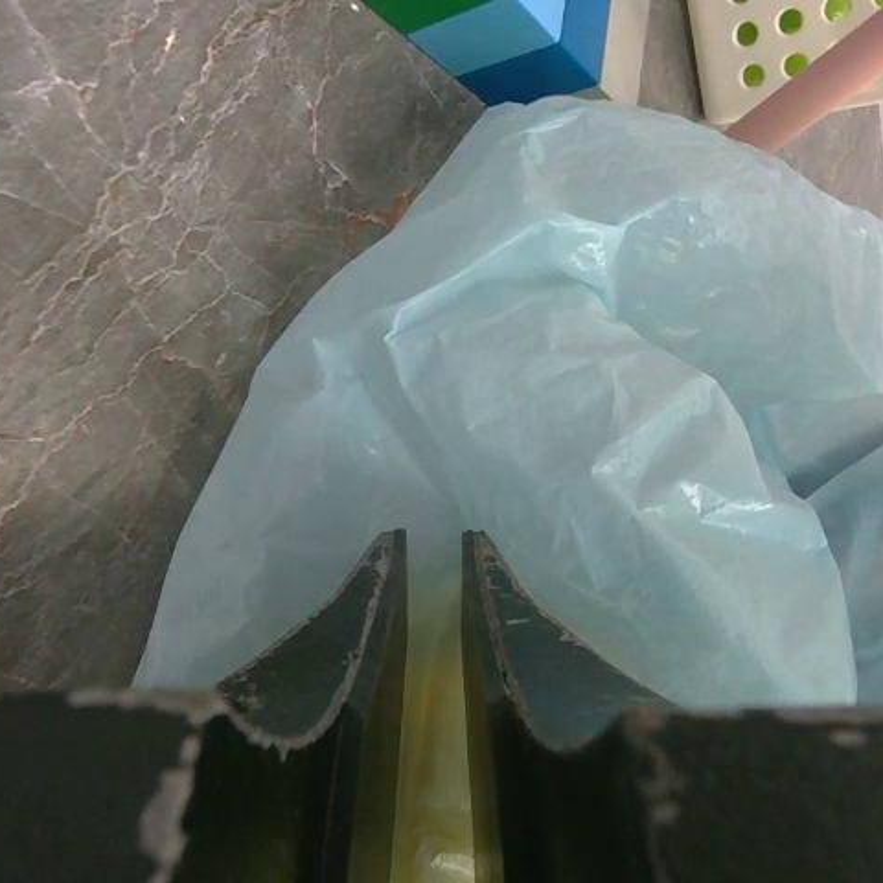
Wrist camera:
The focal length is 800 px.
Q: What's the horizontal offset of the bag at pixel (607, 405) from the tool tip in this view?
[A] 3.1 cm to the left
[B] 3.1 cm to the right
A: B
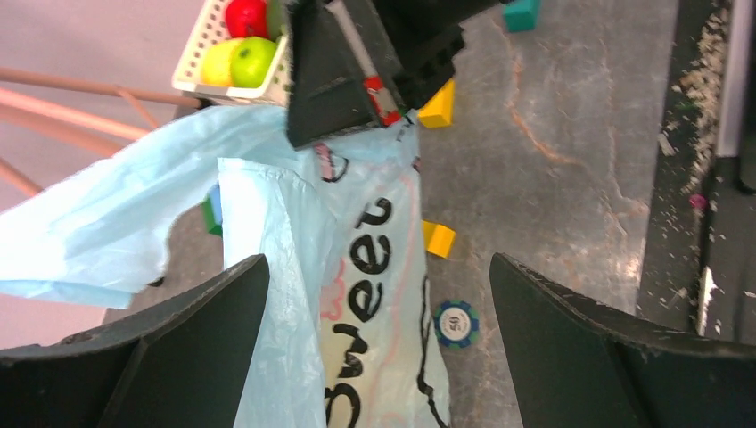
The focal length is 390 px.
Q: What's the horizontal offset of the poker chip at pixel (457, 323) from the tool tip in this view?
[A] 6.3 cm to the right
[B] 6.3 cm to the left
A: A
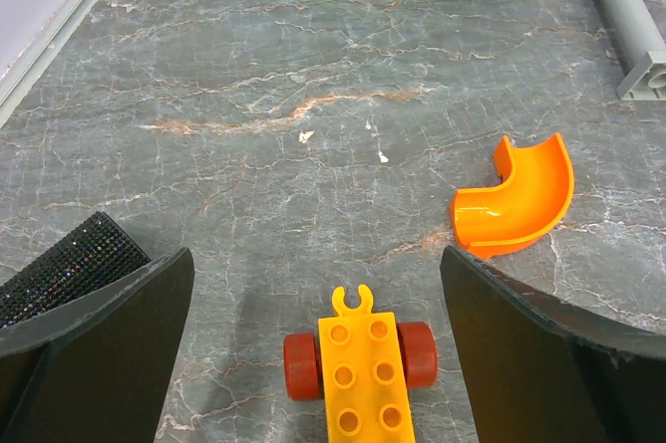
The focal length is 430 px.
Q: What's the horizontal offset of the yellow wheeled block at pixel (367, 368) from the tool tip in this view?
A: 1.9 cm to the right.
